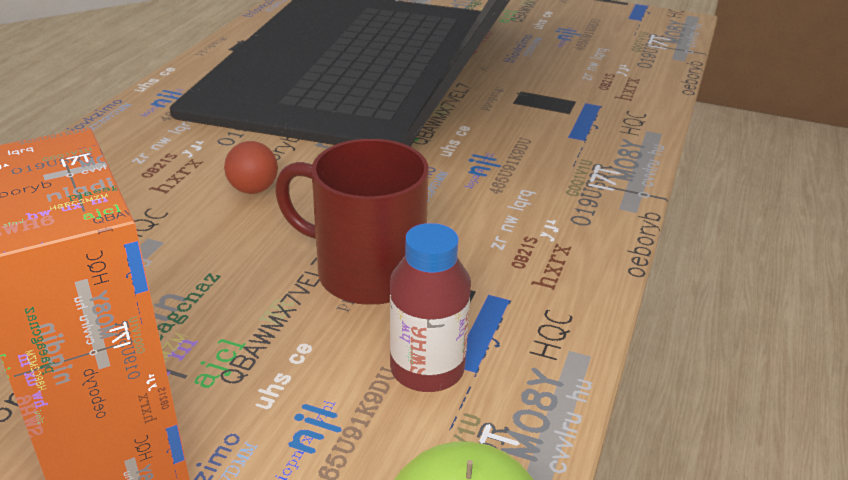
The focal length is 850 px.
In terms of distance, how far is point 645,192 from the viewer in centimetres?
71.3

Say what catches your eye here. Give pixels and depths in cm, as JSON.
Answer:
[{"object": "ball", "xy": [250, 167], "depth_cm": 66.8}, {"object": "bottle", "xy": [429, 311], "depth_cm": 48.2}]

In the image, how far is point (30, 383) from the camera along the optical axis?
1.171ft

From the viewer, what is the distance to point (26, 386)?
0.357 metres

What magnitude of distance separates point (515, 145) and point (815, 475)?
0.869 metres

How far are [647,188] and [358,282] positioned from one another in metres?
0.284

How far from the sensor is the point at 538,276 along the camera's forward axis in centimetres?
61.6

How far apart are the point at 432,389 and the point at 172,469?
0.536 feet

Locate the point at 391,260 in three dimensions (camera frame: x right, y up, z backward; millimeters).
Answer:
(-22, -14, -567)

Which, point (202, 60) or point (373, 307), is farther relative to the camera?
point (202, 60)

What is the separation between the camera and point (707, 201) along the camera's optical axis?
1933 millimetres

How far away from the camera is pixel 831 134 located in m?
2.211

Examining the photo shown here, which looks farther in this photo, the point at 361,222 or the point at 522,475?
the point at 361,222

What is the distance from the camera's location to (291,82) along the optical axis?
0.841 meters

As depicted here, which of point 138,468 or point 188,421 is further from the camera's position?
point 188,421

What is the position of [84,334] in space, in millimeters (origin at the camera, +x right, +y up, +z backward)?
(-143, -40, -357)

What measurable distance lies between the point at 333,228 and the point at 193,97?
0.326 m

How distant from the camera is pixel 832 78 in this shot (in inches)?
85.96
